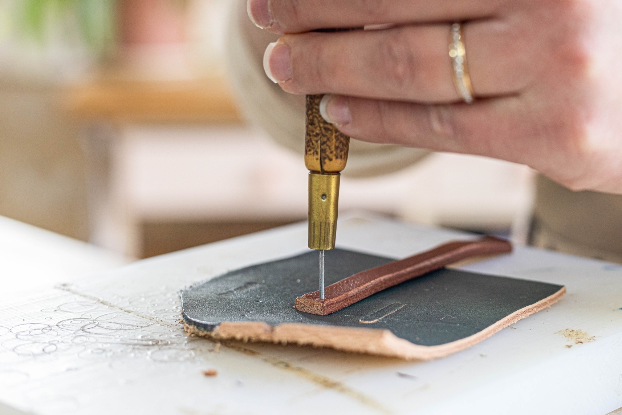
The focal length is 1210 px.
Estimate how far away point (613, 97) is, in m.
0.280
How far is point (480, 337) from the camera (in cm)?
30.9
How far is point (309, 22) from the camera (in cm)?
30.6
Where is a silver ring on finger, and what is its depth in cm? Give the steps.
Position in the image: (459, 64)
Endpoints: (453, 23), (468, 104)
Span in pixels = √((468 − 453)² + (104 − 23)²) = 82 px
Real span ≈ 1.9 cm
Depth = focal length × real span ÷ span in pixels = 1210 × 1.9 ÷ 82 = 28.0 cm
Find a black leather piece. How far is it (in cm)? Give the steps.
Position in the image: (411, 322)
Endpoints: (180, 292), (559, 290)
Span in pixels = √((559 − 180)² + (292 − 290)²) = 379 px
Real span ≈ 10.6 cm
Depth = focal length × real span ÷ span in pixels = 1210 × 10.6 ÷ 379 = 33.8 cm
